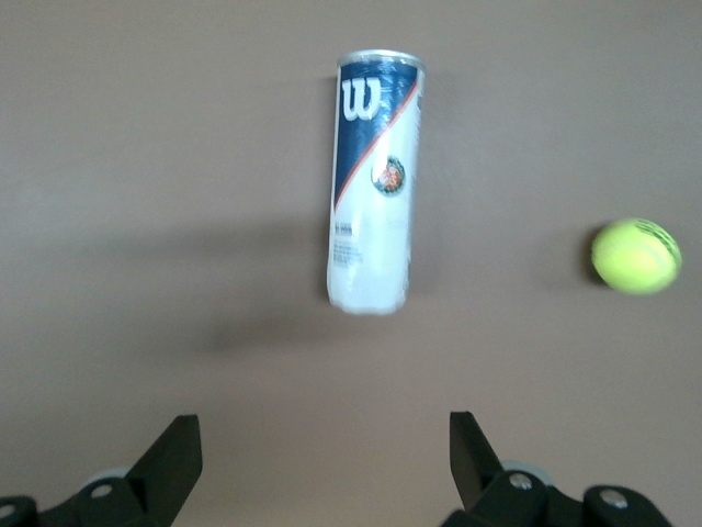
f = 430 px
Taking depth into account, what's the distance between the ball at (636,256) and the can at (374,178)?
23.4 cm
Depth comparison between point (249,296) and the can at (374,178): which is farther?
point (249,296)
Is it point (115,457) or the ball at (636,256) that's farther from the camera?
point (115,457)
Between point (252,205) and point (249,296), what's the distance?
8.9 cm
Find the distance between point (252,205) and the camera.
40.5 cm
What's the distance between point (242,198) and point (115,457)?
30.7 cm
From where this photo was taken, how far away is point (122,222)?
40.5 cm
